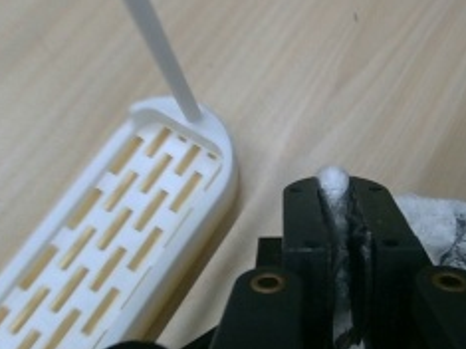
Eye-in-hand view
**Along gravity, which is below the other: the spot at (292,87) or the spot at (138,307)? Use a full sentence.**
Of the spot at (292,87) and the spot at (138,307), the spot at (292,87) is lower.

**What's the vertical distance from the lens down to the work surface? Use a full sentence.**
The camera is 0.205 meters above the work surface.

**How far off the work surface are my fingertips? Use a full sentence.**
The tool tip's height over the work surface is 0.096 meters.

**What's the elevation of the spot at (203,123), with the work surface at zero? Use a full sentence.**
Measured up from the work surface, the spot at (203,123) is at 0.026 meters.

